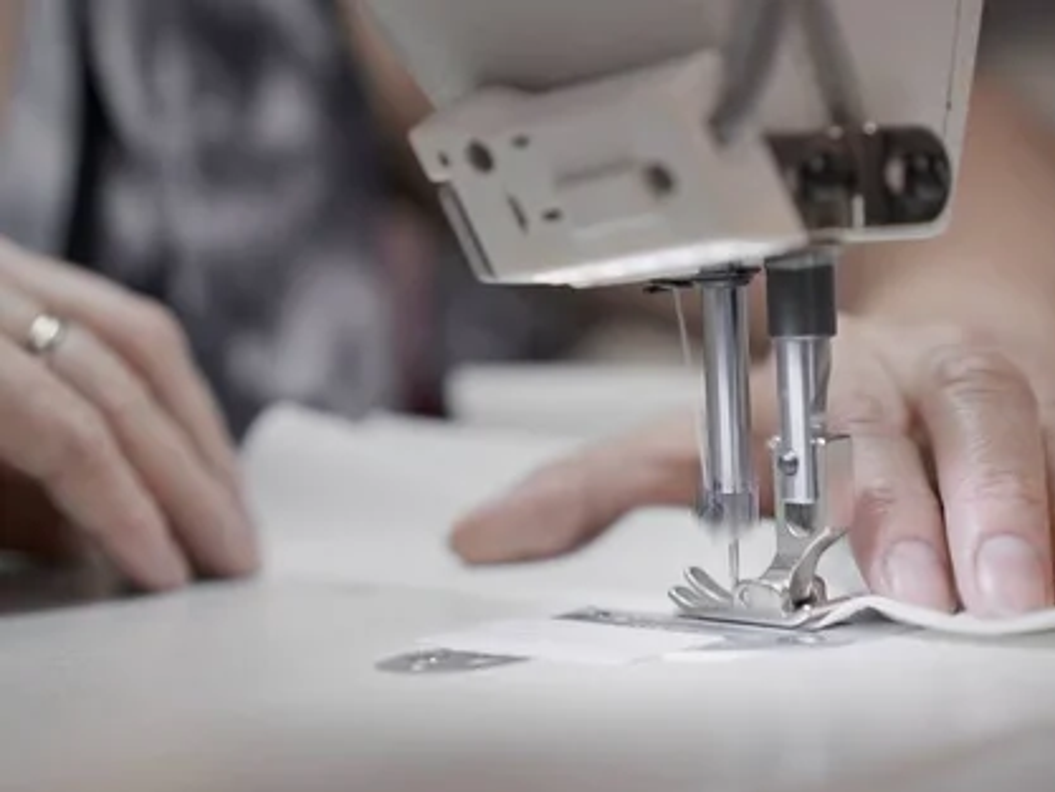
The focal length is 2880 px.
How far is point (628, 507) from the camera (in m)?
0.52
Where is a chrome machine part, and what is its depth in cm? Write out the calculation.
Position in the image: (727, 411)
Opposite edges: (724, 277), (729, 542)
Size in pixels = sqrt((729 - 724)^2 + (542 - 277)^2) = 265 px
Actual size: about 3.9 cm
Depth = focal length * actual size / size in pixels = 2880 * 3.9 / 265 = 42.4 cm
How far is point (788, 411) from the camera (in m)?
0.42
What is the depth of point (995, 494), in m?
0.43
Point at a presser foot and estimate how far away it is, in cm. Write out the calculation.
Position in the image: (790, 555)
Opposite edges: (732, 621), (851, 456)
Size in pixels = sqrt((851 - 732)^2 + (621 - 456)^2) = 203 px
Actual size: about 3.0 cm
Depth = focal length * actual size / size in pixels = 2880 * 3.0 / 203 = 42.6 cm
